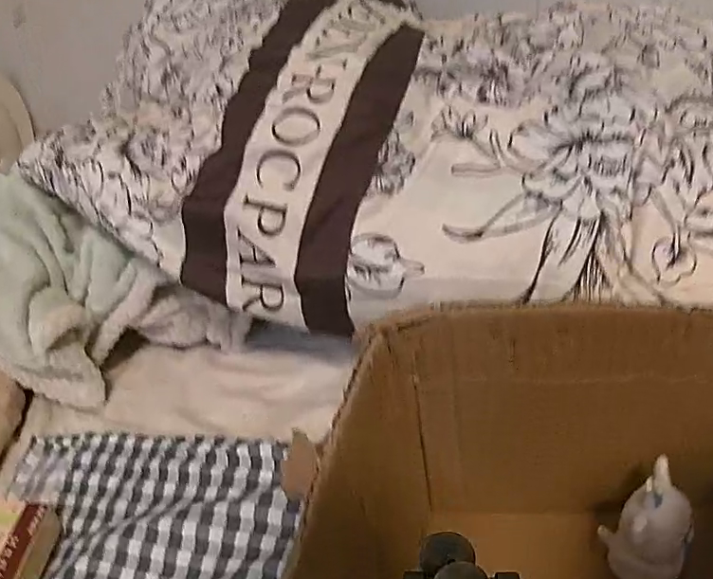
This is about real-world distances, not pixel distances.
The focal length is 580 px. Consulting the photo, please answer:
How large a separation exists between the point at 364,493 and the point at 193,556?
0.585 ft

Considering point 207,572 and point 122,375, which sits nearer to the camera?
point 207,572

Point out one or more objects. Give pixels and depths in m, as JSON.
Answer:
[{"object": "cardboard box", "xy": [573, 400], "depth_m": 0.275}]

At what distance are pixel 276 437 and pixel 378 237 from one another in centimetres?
17.0

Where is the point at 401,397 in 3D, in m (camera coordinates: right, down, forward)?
(0.022, 0.052, 0.277)

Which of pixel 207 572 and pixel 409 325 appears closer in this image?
pixel 409 325

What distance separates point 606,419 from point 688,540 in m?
0.085

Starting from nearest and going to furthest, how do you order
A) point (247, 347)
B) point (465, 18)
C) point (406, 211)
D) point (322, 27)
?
1. point (406, 211)
2. point (322, 27)
3. point (247, 347)
4. point (465, 18)

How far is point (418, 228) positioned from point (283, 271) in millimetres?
97

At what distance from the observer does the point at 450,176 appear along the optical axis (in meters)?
0.392

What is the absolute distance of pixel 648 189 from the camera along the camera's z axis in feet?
1.261

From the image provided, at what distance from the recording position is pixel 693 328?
0.791 ft

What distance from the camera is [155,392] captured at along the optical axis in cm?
51.8

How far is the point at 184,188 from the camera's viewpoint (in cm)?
42.6

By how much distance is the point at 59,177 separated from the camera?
0.494 meters

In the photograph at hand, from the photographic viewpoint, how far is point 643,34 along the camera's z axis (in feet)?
1.687

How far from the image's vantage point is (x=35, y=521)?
355 millimetres

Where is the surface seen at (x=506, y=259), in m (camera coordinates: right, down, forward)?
(0.097, -0.022, 0.376)
